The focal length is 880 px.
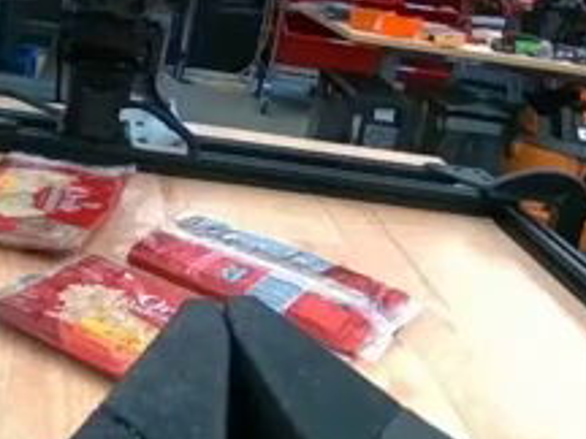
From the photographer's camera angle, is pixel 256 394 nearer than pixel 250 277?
Yes

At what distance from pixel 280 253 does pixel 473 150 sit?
2.598 m

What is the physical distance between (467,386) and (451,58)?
264.0 centimetres

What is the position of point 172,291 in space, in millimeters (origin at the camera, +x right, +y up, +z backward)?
(-73, -43, -519)

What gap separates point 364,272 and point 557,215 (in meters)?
0.271

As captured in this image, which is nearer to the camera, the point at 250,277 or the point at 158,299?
the point at 158,299

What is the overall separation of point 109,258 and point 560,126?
9.445 feet

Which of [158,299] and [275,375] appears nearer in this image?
[275,375]

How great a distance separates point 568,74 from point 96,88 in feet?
8.750

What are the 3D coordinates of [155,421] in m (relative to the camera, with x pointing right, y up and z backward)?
(-0.011, -0.016, -0.071)

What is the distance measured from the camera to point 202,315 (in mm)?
99

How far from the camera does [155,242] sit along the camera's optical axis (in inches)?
22.38

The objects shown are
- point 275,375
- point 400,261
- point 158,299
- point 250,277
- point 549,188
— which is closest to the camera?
point 275,375

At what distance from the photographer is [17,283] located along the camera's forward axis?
48.4 cm

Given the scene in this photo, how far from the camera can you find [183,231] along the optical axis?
1.959 ft

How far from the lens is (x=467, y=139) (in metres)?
3.092

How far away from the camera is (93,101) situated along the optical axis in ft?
2.330

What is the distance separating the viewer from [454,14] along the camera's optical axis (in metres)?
3.606

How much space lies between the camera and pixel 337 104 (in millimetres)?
3120

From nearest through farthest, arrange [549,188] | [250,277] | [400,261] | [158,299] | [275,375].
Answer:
[275,375], [158,299], [250,277], [400,261], [549,188]

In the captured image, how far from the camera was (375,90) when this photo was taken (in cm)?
309.6

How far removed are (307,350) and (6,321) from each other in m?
0.388

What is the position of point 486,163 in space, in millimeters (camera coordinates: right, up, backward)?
(636, 192, -3150)
